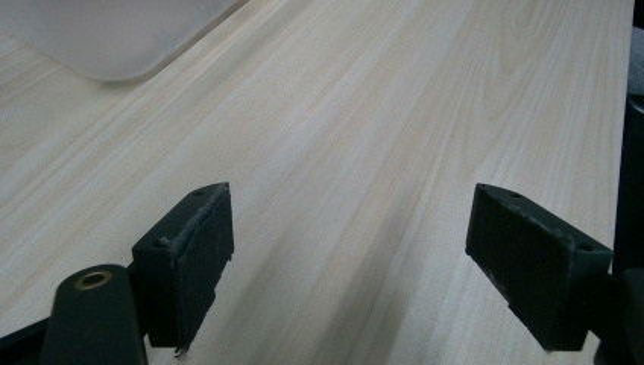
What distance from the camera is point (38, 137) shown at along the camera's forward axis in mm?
141

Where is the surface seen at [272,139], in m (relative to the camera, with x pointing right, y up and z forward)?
(-0.023, 0.020, 0.154)

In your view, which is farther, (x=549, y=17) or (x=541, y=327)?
(x=549, y=17)

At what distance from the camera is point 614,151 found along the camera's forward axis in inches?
6.78

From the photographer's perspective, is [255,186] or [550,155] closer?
[255,186]

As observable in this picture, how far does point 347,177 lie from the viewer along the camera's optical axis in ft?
0.486

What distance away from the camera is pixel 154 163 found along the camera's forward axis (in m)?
0.141

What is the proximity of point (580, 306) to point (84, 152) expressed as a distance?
175mm

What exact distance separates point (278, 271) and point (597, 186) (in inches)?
6.24

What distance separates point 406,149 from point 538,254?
9.4 centimetres

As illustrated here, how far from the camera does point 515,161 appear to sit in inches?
6.40

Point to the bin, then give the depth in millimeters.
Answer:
(114, 38), 172 millimeters

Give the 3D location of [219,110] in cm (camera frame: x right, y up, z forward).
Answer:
(-4.9, 3.5, 15.8)

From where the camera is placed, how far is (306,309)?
120 mm

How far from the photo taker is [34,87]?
153 mm

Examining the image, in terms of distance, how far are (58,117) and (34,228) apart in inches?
2.09

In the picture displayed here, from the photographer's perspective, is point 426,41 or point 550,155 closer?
point 550,155

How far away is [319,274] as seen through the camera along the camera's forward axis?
126 mm
